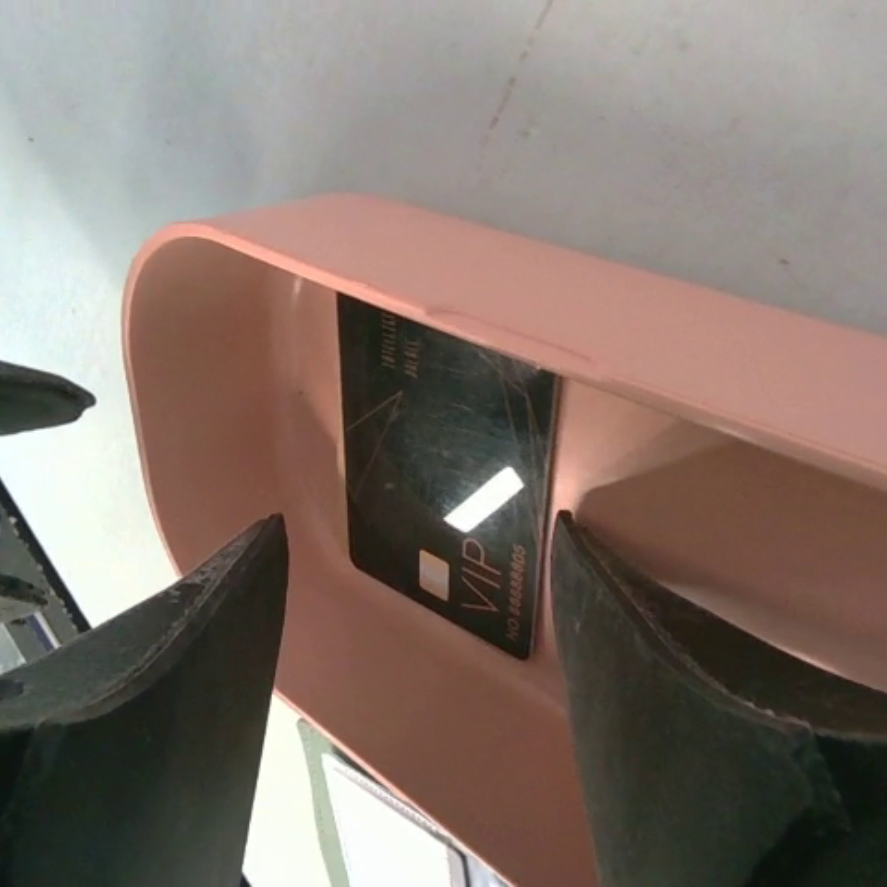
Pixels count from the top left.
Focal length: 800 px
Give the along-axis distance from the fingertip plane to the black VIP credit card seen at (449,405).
0.024 m.
